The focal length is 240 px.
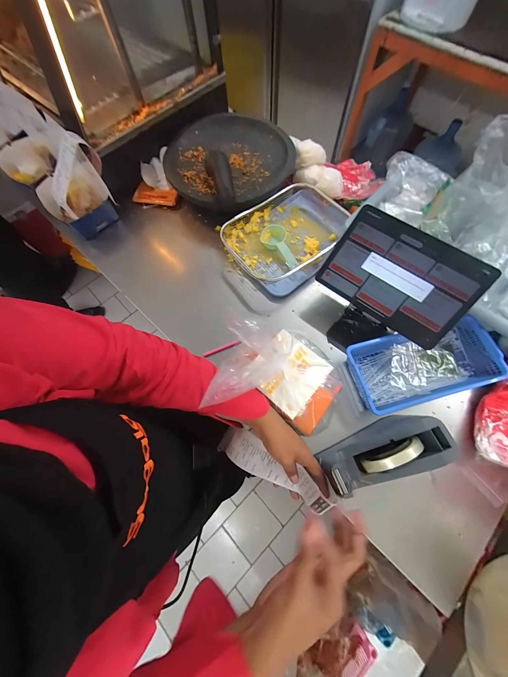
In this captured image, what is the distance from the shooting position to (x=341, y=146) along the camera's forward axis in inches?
60.69

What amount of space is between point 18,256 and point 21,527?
5.506 feet

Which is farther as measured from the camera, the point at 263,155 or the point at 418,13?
the point at 418,13

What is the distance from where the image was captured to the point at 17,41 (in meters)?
0.612

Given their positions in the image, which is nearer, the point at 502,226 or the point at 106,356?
the point at 106,356

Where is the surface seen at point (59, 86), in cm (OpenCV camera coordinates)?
(-39.1, -50.7, 48.1)

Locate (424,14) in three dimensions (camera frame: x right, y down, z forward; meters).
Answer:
(0.716, -1.363, 1.002)

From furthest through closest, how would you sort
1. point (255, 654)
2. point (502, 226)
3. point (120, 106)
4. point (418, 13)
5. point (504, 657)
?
point (418, 13) → point (120, 106) → point (502, 226) → point (504, 657) → point (255, 654)

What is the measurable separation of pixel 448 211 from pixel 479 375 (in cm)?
32.5

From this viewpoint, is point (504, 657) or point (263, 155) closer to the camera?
point (504, 657)

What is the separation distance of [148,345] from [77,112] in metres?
0.585

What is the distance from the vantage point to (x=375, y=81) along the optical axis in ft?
3.846

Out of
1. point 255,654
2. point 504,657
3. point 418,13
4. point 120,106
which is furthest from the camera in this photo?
point 418,13

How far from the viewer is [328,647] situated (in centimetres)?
77.2

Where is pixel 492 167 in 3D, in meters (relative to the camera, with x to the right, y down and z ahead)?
(0.409, -0.294, 0.410)

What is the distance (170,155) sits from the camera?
2.115ft

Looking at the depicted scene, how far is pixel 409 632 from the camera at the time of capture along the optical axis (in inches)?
26.73

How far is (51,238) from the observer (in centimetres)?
124.9

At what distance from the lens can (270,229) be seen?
0.593 m

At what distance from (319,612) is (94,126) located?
0.949 metres

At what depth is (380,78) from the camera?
116.8 cm

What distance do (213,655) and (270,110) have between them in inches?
85.68

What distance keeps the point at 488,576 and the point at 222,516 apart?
947 mm
